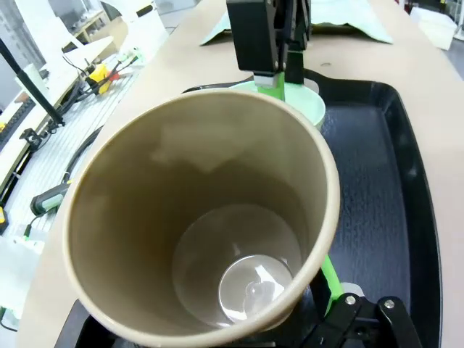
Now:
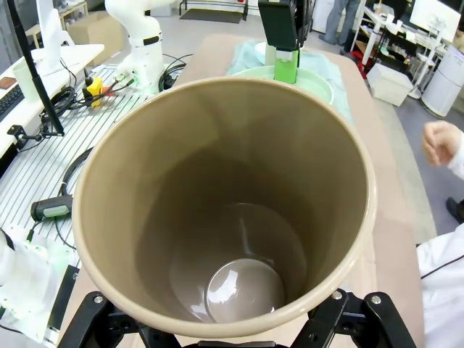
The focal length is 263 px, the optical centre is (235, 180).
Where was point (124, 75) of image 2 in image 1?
[127, 55]
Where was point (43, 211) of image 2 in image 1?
[41, 203]
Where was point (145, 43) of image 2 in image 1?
[139, 16]
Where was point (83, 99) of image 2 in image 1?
[90, 88]
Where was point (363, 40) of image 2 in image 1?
out of view
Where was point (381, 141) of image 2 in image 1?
[429, 50]
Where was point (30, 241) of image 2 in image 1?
[27, 236]
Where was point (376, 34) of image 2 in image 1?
out of view
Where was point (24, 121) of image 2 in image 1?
[35, 123]
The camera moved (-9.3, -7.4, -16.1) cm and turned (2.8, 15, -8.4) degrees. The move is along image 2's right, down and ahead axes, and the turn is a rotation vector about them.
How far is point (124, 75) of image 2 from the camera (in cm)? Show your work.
In image 1: (127, 55)
Lens distortion: too large to triangulate
Depth by eye ≈ 84.1 cm
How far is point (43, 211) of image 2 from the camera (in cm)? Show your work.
In image 1: (41, 203)
Lens distortion: too large to triangulate
Depth by eye ≈ 51.2 cm
